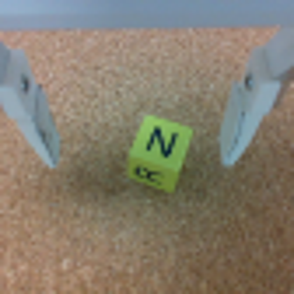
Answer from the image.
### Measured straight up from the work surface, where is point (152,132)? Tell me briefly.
It's 1.2 inches up.

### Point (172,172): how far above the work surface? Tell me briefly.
Its height is 1.0 inches.

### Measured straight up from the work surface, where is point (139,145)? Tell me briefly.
Its height is 1.2 inches.

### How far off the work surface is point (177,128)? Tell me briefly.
Its height is 1.1 inches.

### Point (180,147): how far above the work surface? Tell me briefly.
Its height is 1.1 inches.

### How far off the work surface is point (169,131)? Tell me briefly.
Its height is 1.2 inches.

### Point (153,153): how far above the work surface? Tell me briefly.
Its height is 1.1 inches.

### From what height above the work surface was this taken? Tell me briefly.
It's 9.3 inches up.

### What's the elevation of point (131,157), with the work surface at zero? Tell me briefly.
It's 1.0 inches up.

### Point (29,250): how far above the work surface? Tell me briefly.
Its height is 0.0 inches.

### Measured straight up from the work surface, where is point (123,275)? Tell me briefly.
It's 0.0 inches up.

